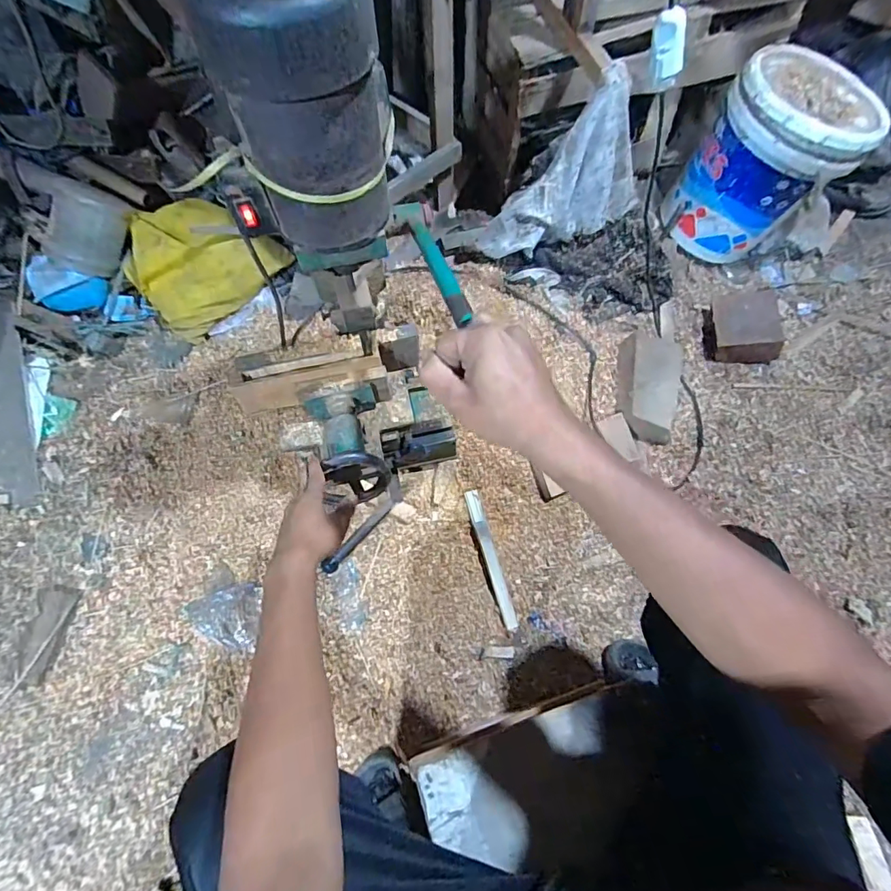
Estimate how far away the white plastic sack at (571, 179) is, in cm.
96.7
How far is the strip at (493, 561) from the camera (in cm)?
86.9
